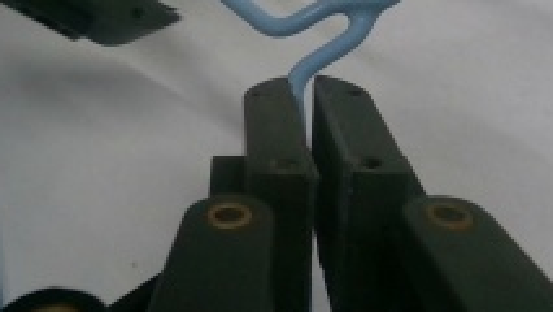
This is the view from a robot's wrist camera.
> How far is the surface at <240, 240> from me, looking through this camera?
approximately 0.064 meters
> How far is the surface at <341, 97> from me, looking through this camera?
approximately 0.096 meters
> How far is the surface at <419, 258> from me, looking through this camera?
approximately 0.065 meters
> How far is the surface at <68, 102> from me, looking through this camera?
approximately 0.167 meters
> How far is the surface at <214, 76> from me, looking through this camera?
approximately 0.166 meters
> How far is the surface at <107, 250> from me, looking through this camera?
approximately 0.152 meters
